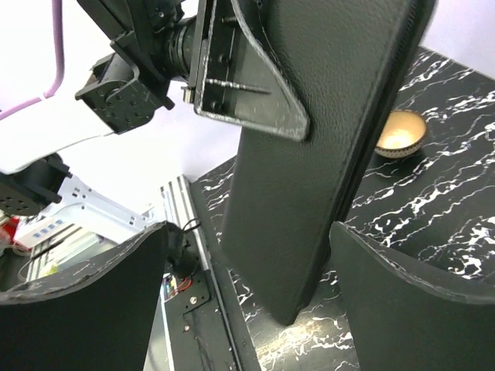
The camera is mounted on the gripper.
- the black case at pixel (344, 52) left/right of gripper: Right
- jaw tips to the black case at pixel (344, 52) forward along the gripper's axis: 62 mm
